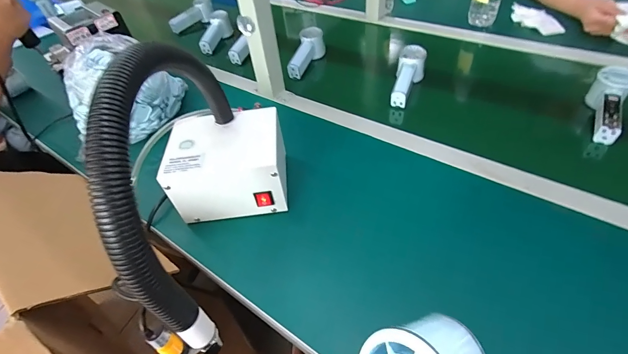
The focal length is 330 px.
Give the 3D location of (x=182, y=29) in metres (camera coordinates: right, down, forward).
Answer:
(-0.408, -0.458, 1.030)

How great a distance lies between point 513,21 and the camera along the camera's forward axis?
87.8 cm

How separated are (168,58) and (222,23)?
0.727 meters

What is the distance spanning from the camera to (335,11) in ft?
3.306

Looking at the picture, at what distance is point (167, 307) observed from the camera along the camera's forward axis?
0.278 metres

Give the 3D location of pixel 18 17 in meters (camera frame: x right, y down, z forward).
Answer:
(-0.587, -0.316, 0.660)

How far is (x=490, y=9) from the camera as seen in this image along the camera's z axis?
33.95 inches

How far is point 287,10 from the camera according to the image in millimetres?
1258

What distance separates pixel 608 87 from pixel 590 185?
0.276m

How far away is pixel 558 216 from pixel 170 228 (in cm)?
55.2

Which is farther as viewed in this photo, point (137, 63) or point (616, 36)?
point (616, 36)

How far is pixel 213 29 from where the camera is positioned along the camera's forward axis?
92.2cm

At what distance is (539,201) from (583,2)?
664 mm

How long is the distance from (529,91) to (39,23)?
182.8 centimetres

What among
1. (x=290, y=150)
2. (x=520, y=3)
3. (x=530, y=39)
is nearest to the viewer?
(x=290, y=150)

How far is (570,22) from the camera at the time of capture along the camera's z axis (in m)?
0.835

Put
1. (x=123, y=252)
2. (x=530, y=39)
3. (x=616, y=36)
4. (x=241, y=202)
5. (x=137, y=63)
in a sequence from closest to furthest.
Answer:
(x=123, y=252)
(x=137, y=63)
(x=241, y=202)
(x=616, y=36)
(x=530, y=39)

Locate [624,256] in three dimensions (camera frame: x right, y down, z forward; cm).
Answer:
(37.1, 9.5, 39.7)

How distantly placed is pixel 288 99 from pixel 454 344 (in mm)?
600

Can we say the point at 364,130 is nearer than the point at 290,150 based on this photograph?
No

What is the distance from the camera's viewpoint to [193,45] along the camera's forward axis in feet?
3.535

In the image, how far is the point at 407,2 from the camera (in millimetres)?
1053

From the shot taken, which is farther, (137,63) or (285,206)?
(285,206)
